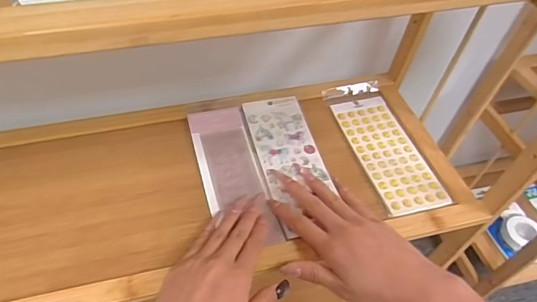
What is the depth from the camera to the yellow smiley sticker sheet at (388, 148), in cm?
50.3
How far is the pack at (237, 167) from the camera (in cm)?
47.1
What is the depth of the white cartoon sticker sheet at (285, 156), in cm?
48.1
